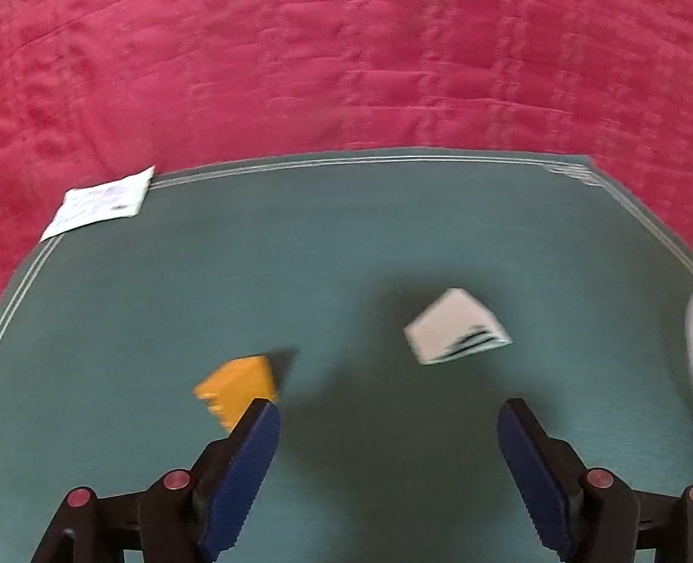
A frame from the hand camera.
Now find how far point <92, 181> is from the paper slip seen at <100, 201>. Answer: 8.7 cm
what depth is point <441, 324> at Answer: 21.4 cm
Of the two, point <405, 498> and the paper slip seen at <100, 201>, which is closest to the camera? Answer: point <405, 498>
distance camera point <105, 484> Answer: 15.2 cm
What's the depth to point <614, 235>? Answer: 32.2 cm
